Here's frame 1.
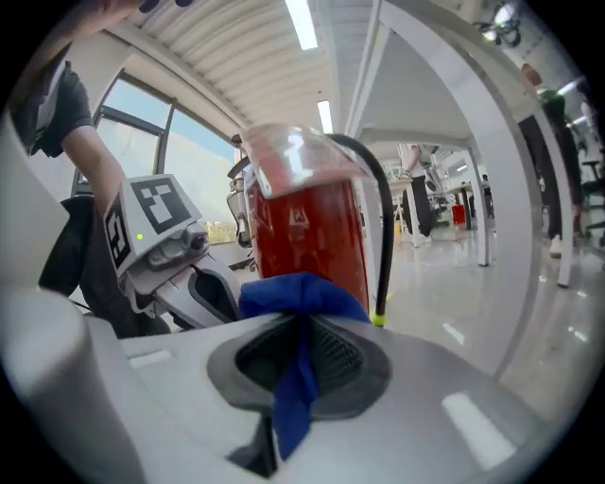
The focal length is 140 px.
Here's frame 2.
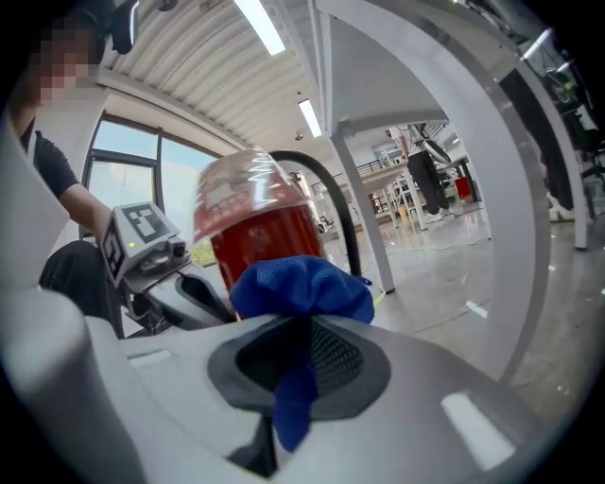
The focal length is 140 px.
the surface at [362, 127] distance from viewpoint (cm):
49.2
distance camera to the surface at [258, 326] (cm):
7.5
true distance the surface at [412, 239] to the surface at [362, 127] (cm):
114.5
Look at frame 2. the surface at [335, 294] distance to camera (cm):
10.0
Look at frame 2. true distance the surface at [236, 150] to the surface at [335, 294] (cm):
358.1
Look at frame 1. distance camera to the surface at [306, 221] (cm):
12.2
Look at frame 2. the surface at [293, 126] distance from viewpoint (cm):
284.7
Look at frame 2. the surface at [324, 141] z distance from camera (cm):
376.4
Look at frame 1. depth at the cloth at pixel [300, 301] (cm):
10.2
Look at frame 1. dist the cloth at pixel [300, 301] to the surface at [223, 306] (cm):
11.3
